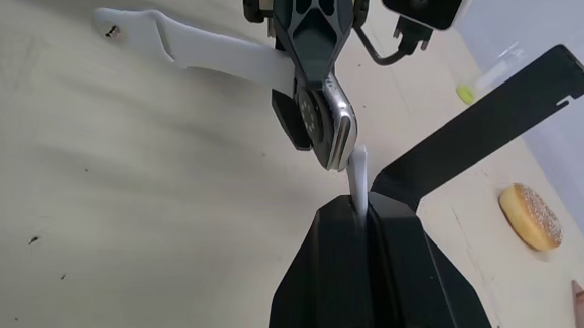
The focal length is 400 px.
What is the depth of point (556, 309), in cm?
43.4
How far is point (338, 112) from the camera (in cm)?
12.3
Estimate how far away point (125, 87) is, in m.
0.229
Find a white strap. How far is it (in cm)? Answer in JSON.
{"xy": [147, 32], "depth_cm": 13.9}
